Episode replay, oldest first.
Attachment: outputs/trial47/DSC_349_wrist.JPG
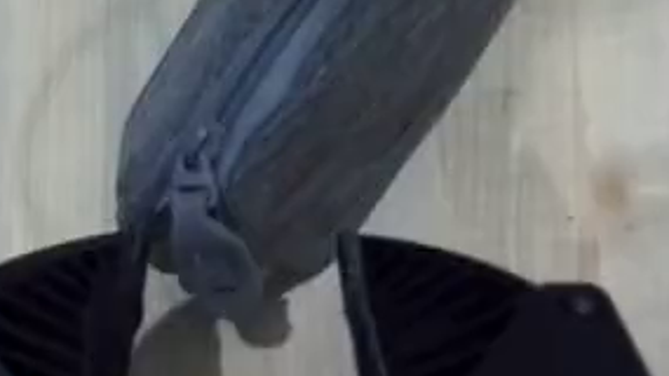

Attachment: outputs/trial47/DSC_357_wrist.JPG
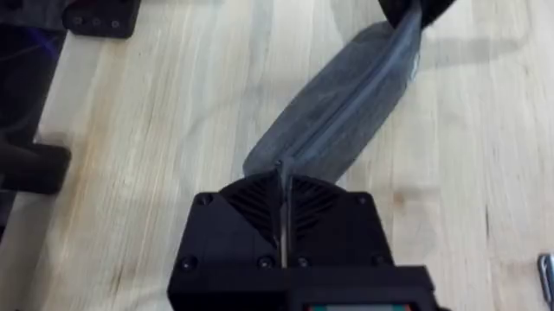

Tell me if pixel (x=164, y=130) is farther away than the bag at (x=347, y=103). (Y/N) Y
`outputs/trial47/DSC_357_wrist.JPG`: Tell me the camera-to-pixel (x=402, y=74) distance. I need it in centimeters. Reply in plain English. 25.5 cm.
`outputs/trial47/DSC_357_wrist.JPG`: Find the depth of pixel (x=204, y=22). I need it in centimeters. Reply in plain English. I'd say 35.5 cm.
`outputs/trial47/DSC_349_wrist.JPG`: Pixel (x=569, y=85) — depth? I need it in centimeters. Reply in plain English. I'd say 29.0 cm.
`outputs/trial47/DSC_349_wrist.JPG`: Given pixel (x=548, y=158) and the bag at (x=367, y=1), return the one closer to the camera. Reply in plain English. The bag at (x=367, y=1), it seems.
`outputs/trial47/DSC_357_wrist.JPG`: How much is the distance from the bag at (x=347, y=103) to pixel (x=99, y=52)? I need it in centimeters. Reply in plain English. I get 27.9 cm.
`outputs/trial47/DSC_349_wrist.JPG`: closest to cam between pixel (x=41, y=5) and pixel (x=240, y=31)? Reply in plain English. Pixel (x=240, y=31), it seems.
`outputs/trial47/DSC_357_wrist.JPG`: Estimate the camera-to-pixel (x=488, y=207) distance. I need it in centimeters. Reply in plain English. It's 30.6 cm away.
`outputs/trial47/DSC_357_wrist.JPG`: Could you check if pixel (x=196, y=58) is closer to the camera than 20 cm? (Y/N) N
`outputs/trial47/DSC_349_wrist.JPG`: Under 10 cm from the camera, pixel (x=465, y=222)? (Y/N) N
